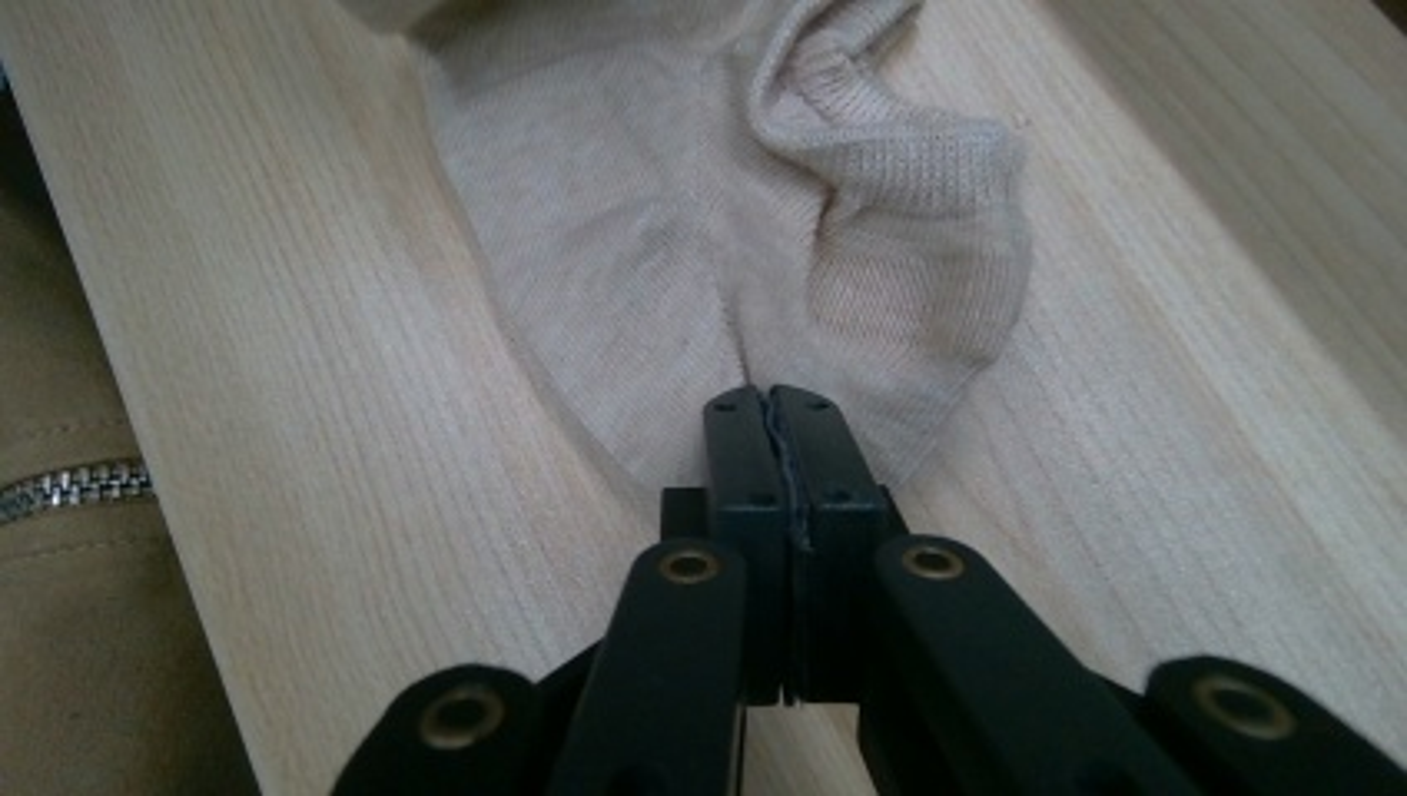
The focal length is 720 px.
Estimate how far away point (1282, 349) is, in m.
0.111
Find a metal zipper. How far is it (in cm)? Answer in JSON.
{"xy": [111, 482], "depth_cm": 12.9}
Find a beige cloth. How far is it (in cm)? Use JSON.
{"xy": [114, 708], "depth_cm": 11.9}
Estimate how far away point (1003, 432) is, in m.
0.112
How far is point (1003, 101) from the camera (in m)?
0.124
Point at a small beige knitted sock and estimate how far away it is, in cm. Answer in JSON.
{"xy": [748, 223], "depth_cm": 11.3}
